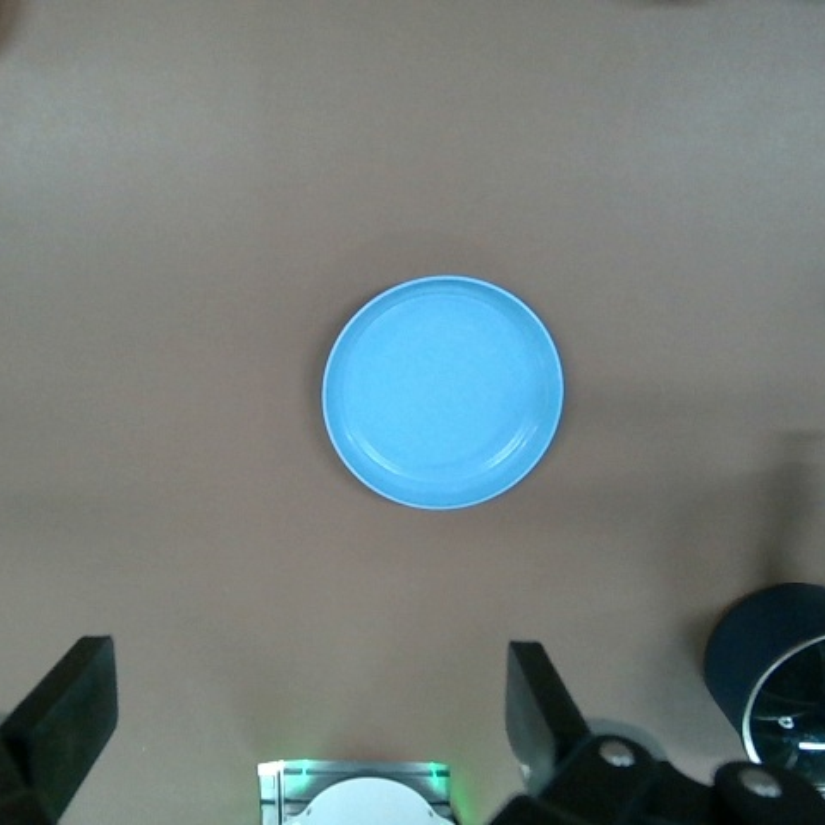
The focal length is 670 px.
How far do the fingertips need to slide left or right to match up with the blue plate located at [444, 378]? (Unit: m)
right 0.085 metres

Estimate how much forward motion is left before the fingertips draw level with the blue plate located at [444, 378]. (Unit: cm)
41.0 centimetres

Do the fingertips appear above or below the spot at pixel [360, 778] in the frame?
above

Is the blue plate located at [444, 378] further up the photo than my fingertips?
yes

